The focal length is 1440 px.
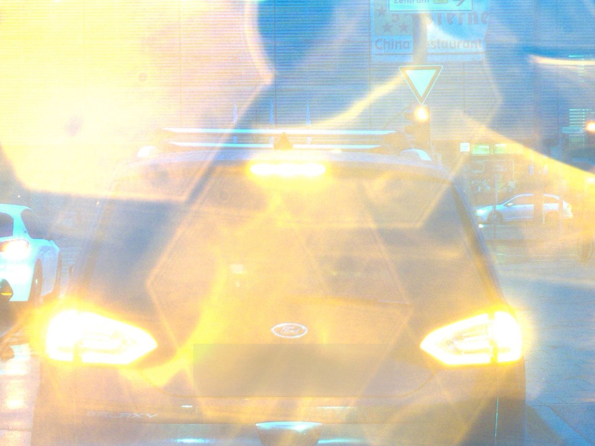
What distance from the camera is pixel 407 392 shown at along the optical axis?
4686 mm

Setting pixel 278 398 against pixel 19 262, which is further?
pixel 19 262

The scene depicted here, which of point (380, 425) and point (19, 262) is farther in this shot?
point (19, 262)

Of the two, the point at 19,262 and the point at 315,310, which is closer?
the point at 315,310

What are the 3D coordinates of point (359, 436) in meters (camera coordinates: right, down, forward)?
(0.20, 0.69, 4.69)

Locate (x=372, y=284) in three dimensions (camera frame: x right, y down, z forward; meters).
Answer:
(0.25, 0.20, 4.73)

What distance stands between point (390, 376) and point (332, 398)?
0.67 ft

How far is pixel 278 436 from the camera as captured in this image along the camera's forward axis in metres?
4.65

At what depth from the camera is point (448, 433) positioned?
4.74 m

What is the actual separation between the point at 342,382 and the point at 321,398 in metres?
0.09

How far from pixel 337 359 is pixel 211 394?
17.4 inches

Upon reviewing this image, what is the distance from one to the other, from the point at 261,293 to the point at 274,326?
0.11m

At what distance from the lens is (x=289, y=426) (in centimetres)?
468

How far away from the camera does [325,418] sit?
471cm

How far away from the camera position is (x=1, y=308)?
17853 millimetres

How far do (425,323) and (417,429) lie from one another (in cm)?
35

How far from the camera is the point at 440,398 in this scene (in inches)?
185

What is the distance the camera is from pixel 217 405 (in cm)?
470

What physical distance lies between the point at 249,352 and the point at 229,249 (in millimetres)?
341

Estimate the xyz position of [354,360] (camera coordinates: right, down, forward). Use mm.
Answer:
(184, 446, 4675)

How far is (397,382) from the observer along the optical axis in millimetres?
4683
